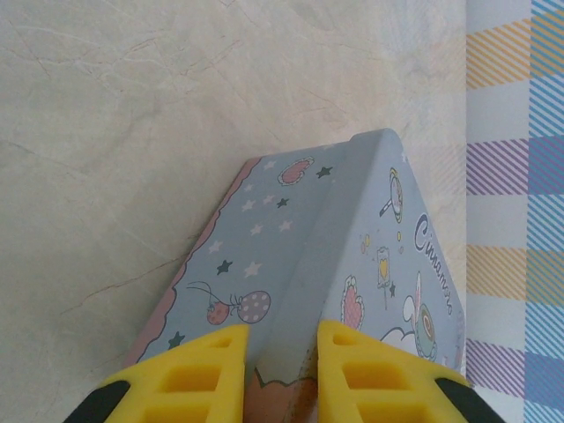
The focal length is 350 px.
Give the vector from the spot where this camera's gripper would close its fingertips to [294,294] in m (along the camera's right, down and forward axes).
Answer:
(0.004, -0.012, 0.005)

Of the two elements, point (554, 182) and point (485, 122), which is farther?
point (485, 122)

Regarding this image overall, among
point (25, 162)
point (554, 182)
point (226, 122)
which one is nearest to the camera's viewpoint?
point (25, 162)

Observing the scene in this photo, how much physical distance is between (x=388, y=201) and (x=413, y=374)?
7.8 centimetres

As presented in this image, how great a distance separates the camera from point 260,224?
0.135 metres

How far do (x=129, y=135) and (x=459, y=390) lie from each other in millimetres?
131

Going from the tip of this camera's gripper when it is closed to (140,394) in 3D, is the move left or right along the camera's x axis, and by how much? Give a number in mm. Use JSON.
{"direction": "left", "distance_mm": 24}

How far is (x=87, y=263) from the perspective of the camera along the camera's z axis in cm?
12.4

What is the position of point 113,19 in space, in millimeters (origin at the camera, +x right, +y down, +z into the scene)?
(-61, -72, 128)

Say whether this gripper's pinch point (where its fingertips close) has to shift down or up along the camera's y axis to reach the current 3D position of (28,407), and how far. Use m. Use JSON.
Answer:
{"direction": "down", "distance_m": 0.028}

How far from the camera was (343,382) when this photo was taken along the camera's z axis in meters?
0.062

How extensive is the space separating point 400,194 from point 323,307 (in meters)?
0.072

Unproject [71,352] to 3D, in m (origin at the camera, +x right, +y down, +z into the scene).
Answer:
(-0.072, 0.049, 0.120)

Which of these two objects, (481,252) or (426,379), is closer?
(426,379)

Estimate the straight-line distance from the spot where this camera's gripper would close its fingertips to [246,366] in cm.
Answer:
1.2

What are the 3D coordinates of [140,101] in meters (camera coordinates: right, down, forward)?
(-0.054, -0.044, 0.137)

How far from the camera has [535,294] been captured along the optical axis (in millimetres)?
557

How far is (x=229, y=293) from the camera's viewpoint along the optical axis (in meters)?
0.116

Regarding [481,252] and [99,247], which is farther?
[481,252]

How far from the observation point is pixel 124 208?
0.133 meters

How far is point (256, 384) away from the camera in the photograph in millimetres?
83

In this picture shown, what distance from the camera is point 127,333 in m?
0.135

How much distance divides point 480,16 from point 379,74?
401 mm

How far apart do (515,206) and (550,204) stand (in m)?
0.044

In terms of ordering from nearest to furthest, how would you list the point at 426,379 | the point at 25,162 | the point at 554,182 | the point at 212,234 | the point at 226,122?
the point at 426,379 < the point at 25,162 < the point at 212,234 < the point at 226,122 < the point at 554,182

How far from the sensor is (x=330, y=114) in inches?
9.46

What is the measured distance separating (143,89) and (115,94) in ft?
0.038
